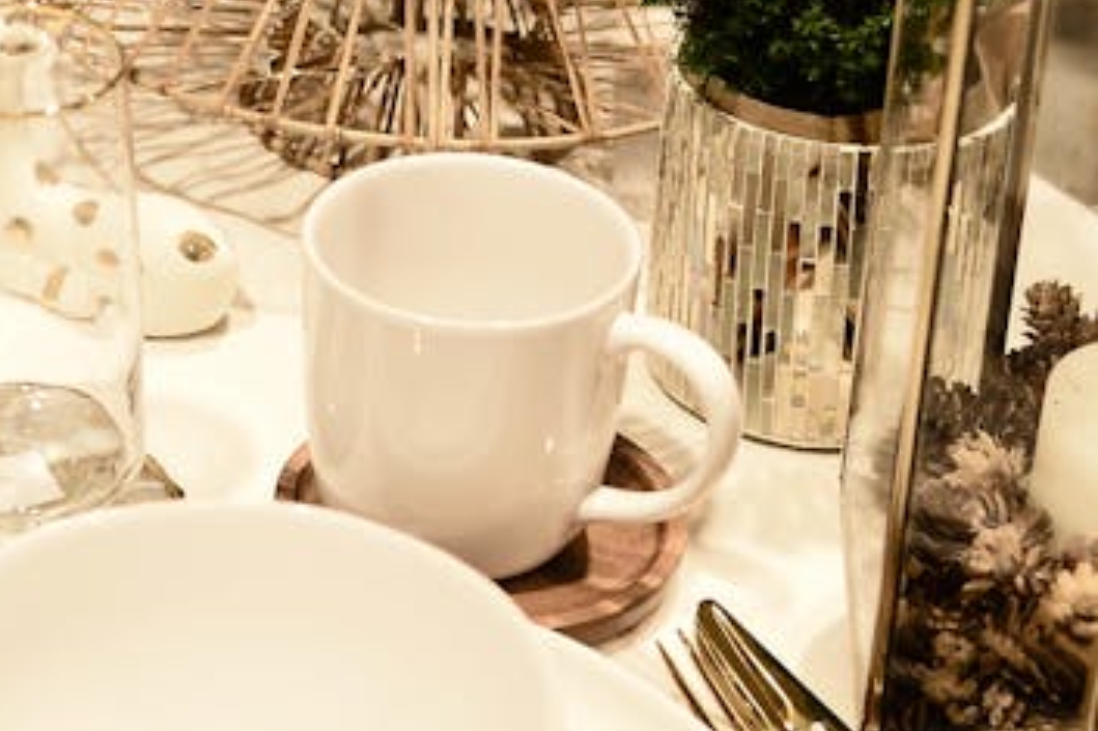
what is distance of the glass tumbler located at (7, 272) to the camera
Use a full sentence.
The distance between the lens and the glass tumbler located at (7, 272) is 1154mm.
